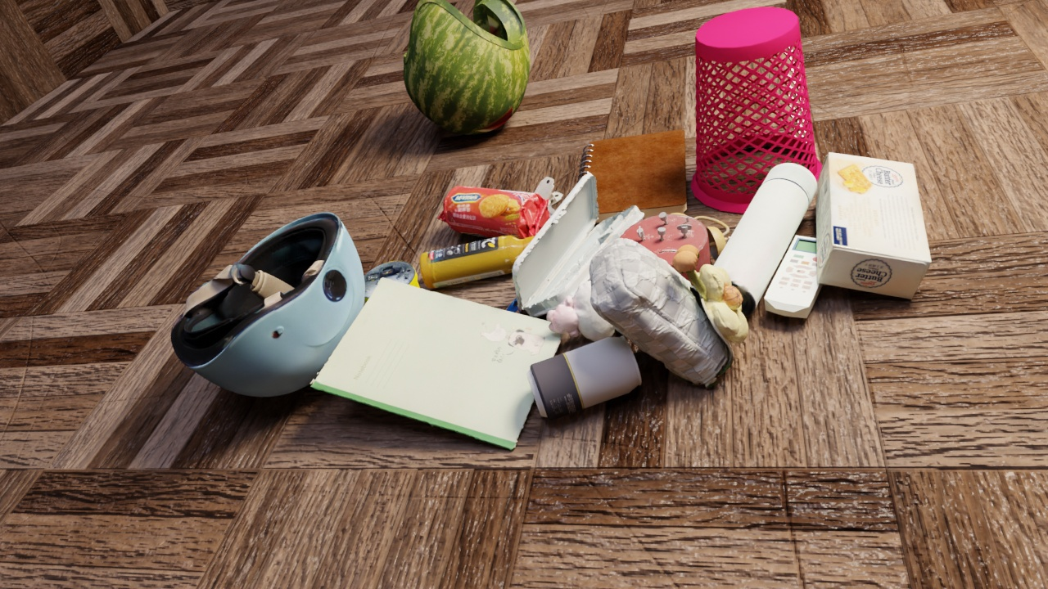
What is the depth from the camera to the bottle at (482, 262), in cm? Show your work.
Edges: (419, 262), (531, 240)
Physical size across the view ≈ 16.1 cm
Size in the image = √((531 − 419)² + (262 − 240)²) = 114 px
Focal length ≈ 750 px
Distance = focal length × physical size ÷ size in the image = 750 × 16.1 ÷ 114 = 105.9 cm
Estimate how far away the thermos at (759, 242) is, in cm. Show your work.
Edges: (798, 164), (736, 284)
Physical size across the view ≈ 16.5 cm
Size in the image = √((798 − 736)² + (284 − 164)²) = 135 px
Distance = focal length × physical size ÷ size in the image = 750 × 16.5 ÷ 135 = 91.7 cm
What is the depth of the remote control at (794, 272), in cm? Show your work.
Edges: (811, 237), (782, 316)
Physical size across the view ≈ 9.9 cm
Size in the image = √((811 − 782)² + (316 − 237)²) = 84 px
Distance = focal length × physical size ÷ size in the image = 750 × 9.9 ÷ 84 = 88.4 cm
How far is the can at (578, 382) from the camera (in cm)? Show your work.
Edges: (533, 394), (636, 358)
Physical size across the view ≈ 11.9 cm
Size in the image = √((636 − 533)² + (394 − 358)²) = 109 px
Distance = focal length × physical size ÷ size in the image = 750 × 11.9 ÷ 109 = 81.9 cm
